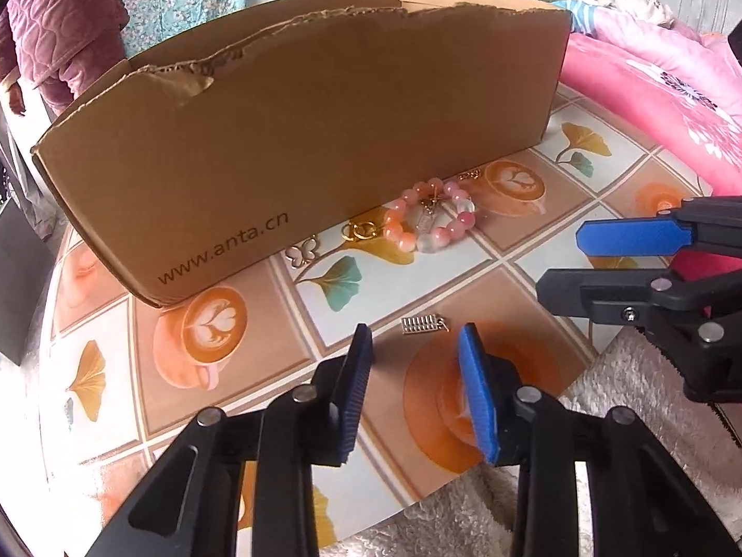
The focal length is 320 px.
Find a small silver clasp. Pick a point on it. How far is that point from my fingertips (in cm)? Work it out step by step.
Where the fingertips would meet: pixel (410, 341), depth: about 13.1 cm
Small silver clasp: pixel (423, 324), depth: about 14.0 cm
Ahead = object depth - fingertip depth = 14.0 - 13.1 = 0.9 cm
Right of the fingertips: about 0.6 cm
Down from the fingertips: about -0.5 cm
Total distance = sqrt(ahead^2 + right^2 + down^2) = sqrt(0.9^2 + 0.6^2 + (-0.5)^2) = 1.2 cm
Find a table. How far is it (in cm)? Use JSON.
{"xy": [609, 188], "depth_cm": 20.4}
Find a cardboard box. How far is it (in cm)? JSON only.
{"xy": [317, 126], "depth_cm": 12.7}
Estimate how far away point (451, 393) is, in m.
0.120
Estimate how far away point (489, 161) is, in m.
0.216
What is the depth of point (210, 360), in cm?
12.4
